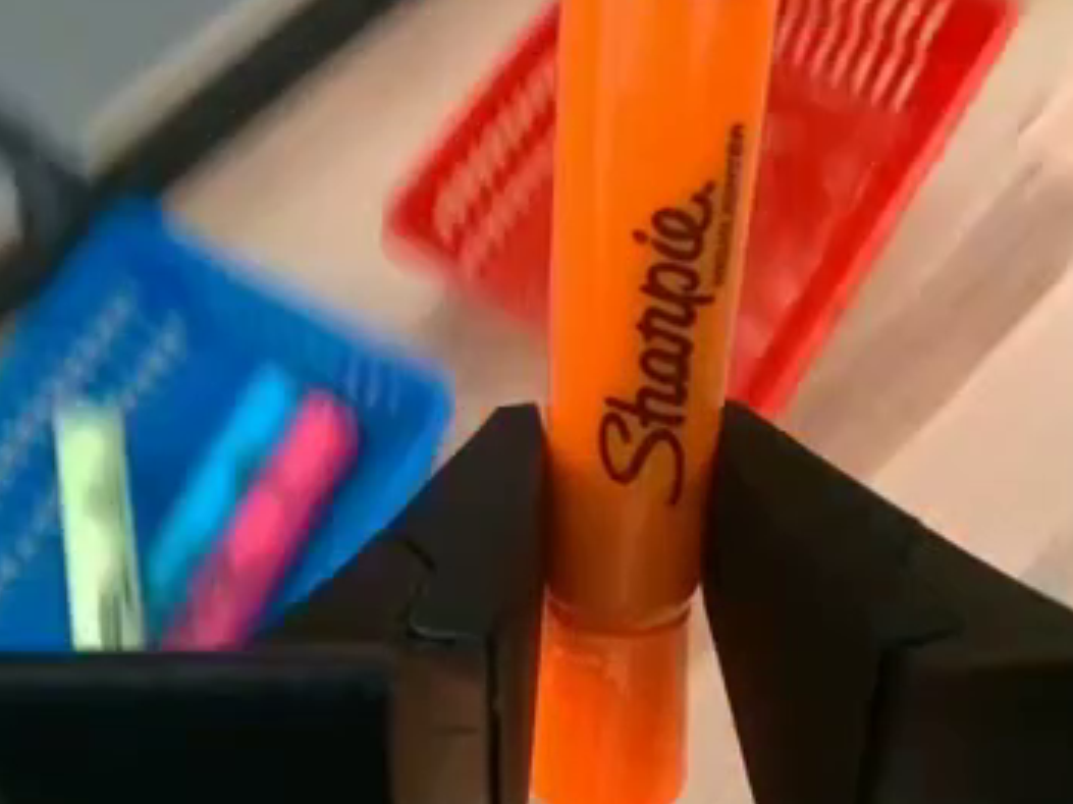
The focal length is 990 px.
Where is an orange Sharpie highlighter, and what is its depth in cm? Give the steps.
Location: (664, 181)
Endpoints: (551, 262), (741, 275)
Size in the image = √((741 − 551)² + (275 − 262)²) = 190 px
Physical size ≈ 1.6 cm
Depth = focal length × physical size ÷ size in the image = 990 × 1.6 ÷ 190 = 8.3 cm
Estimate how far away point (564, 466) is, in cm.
8.6
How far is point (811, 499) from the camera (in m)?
0.080
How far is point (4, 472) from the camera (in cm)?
27.3
